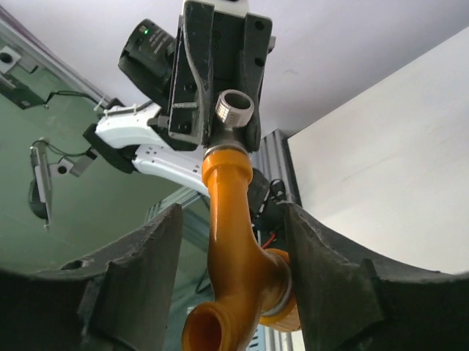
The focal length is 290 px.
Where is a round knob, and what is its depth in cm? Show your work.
Position in the image: (235, 106)
Opposite edges: (217, 101), (250, 117)
Size in the image = √((250 - 217)² + (117 - 101)²) = 37 px
True size ≈ 2.0 cm
Depth = focal length · true size / size in the image = 290 · 2.0 / 37 = 15.7 cm
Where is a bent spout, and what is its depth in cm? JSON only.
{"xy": [250, 276], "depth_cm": 11.1}
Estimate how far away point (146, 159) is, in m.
0.540
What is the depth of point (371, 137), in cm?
56.0
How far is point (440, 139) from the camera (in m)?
0.460
